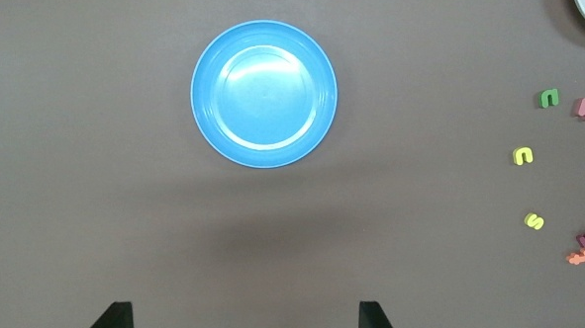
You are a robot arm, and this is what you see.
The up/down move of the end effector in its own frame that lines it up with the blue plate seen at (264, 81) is 14.6 cm up.
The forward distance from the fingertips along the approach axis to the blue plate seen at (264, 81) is 38.1 cm.
